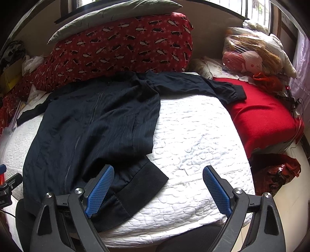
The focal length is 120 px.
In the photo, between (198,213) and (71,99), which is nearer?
(198,213)

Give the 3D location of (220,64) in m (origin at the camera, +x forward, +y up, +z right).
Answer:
(0.601, 0.442, 0.411)

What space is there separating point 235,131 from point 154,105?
0.24 meters

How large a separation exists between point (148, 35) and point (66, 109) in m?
0.46

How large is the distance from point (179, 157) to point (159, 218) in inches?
5.01

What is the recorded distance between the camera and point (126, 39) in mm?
409

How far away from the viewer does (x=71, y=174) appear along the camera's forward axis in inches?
6.23

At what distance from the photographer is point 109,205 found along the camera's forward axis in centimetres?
16.9

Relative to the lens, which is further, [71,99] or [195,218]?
[71,99]

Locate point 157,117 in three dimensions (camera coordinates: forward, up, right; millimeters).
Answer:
(286, 37, 2)

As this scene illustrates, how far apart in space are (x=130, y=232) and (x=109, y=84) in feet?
1.53

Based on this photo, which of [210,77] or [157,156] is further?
[210,77]

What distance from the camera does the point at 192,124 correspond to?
289 millimetres

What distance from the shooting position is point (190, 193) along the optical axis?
19.3cm

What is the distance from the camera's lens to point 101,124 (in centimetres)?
25.2

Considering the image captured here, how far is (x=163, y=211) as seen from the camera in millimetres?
178

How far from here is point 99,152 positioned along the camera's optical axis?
19.4cm
